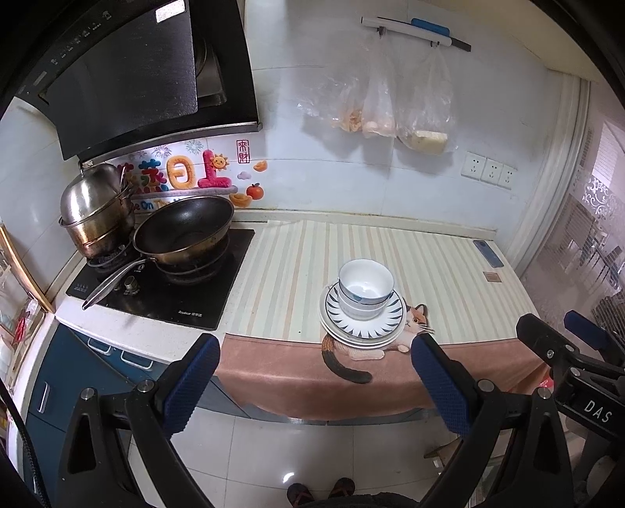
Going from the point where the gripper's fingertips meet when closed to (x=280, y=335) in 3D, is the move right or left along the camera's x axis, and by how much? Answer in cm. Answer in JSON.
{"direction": "left", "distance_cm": 7.9}

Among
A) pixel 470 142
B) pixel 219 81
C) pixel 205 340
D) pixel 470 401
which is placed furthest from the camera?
pixel 470 142

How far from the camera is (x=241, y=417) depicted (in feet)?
3.17

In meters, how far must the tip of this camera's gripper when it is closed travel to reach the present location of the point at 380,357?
0.42

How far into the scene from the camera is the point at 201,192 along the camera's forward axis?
79.6 centimetres

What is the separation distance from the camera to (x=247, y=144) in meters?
0.68

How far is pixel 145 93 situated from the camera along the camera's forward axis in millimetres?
363

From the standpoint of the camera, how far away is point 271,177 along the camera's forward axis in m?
0.76

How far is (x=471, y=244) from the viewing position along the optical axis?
0.81 meters

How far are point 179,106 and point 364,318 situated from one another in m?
0.64

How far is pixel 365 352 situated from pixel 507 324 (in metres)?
0.47

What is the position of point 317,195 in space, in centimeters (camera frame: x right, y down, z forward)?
(0.8, -24.0, 80.5)

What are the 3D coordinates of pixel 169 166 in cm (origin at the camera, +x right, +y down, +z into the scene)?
(-53.8, -36.2, 71.4)

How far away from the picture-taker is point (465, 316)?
1.863 feet

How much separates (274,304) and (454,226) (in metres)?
0.74

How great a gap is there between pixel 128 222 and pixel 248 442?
109.6cm

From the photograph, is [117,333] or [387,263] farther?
[387,263]

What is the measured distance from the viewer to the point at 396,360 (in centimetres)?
47.9

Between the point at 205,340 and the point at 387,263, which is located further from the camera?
the point at 387,263

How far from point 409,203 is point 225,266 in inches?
25.78

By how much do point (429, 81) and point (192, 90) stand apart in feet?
1.95

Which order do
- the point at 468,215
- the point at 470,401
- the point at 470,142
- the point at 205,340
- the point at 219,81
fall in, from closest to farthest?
the point at 470,401 < the point at 205,340 < the point at 219,81 < the point at 470,142 < the point at 468,215

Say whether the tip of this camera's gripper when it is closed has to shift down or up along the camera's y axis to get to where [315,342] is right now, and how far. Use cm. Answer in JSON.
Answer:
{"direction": "down", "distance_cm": 13.8}

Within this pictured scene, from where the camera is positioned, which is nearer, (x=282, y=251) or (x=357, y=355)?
(x=357, y=355)

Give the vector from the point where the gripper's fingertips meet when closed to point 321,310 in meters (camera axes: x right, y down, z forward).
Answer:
(0.013, 0.067, 0.394)

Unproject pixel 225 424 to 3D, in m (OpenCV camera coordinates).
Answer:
(-0.455, 0.804, 0.953)

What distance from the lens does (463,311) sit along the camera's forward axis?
0.58 m
